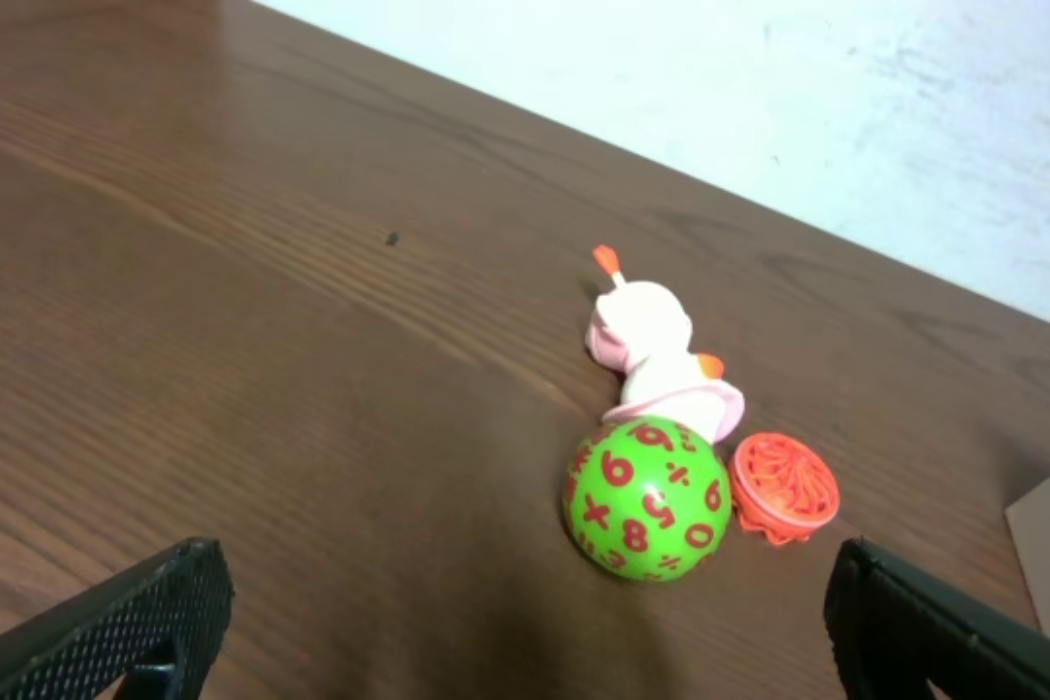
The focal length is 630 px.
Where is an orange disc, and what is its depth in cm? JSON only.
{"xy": [782, 483], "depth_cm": 29.5}
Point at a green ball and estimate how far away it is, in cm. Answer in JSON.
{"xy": [644, 498], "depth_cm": 22.6}
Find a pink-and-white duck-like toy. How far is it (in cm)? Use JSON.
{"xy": [675, 389], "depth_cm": 29.3}
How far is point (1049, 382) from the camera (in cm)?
47.8
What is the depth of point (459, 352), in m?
0.341
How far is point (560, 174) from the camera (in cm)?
52.5
